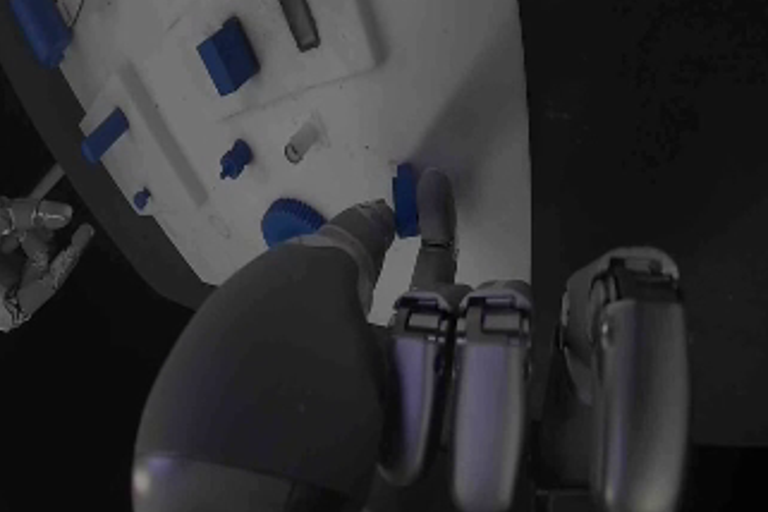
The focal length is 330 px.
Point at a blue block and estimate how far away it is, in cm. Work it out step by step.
Position in the image: (228, 58)
Edges: (215, 32), (241, 83)
Apparent size = √((241 − 215)² + (83 − 32)²) = 57 px
Real size ≈ 2.0 cm
Depth = focal length × real size / apparent size = 330 × 2.0 / 57 = 11.6 cm
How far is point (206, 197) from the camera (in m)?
0.23
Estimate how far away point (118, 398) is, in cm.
94.3
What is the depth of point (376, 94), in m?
0.12
